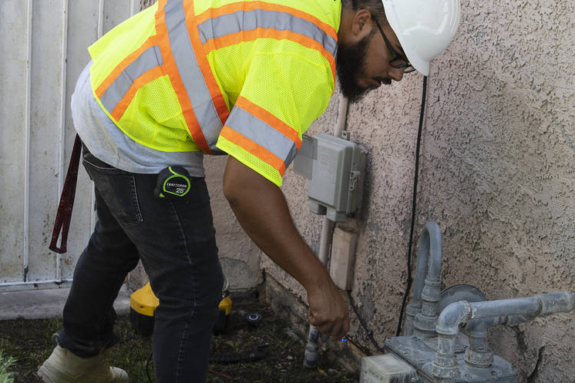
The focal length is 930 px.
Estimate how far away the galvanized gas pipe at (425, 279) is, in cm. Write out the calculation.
Edges: (437, 223), (418, 336)
Actual size ≈ 33.5 cm
Size in the image = √((437 - 418)² + (336 - 223)²) = 115 px
Depth = focal length · actual size / size in the image = 930 · 33.5 / 115 = 270.9 cm
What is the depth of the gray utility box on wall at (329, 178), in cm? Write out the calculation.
Edges: (330, 135), (331, 220)
Actual size ≈ 34.8 cm
Size in the image = √((331 - 330)² + (220 - 135)²) = 85 px
Depth = focal length · actual size / size in the image = 930 · 34.8 / 85 = 380.8 cm
